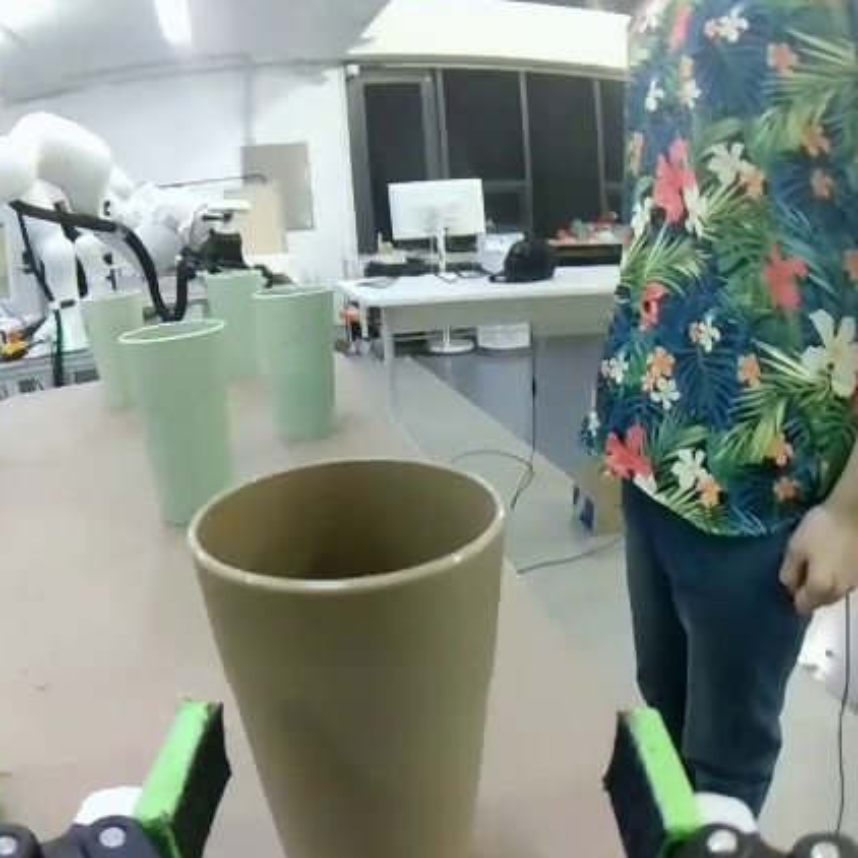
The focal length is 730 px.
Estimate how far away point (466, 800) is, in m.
0.217
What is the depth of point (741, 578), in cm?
68.7
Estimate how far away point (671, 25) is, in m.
0.570
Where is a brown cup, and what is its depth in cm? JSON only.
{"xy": [350, 676], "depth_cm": 17.4}
